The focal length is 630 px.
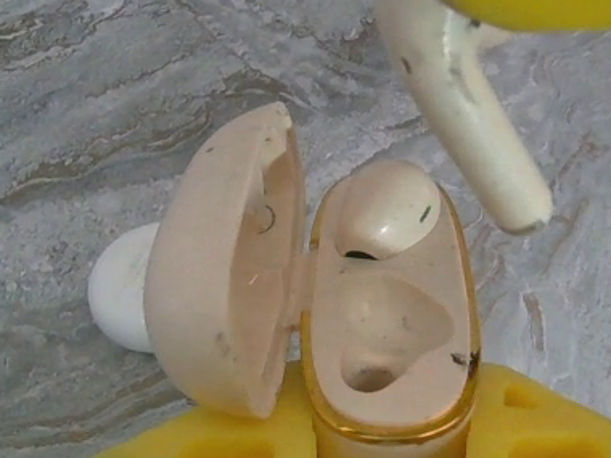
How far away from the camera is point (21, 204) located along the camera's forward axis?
0.270 metres

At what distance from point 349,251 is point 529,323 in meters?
0.173

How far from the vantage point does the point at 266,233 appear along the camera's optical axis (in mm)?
83

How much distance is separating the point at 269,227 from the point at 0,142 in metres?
0.247

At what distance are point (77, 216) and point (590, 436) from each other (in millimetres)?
234

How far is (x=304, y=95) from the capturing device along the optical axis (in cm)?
30.9

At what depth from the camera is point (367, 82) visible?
12.42 inches

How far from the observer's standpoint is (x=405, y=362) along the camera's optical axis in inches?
3.05

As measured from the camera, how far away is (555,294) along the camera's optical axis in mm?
242

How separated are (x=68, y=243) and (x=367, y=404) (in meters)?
0.212

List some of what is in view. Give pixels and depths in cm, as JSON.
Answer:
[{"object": "disc", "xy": [121, 288], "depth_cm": 22.7}, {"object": "open charging case", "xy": [386, 349], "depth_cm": 7.9}]

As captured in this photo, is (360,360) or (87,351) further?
(87,351)

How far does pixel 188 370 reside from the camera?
0.070 metres

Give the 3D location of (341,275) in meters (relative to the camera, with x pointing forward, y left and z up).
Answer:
(0.082, -0.005, -0.006)

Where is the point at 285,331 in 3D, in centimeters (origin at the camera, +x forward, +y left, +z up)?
(8.0, 0.2, -1.3)

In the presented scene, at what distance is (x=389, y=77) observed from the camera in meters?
0.318

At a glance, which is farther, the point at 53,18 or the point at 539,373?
the point at 53,18

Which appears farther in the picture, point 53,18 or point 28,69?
point 53,18
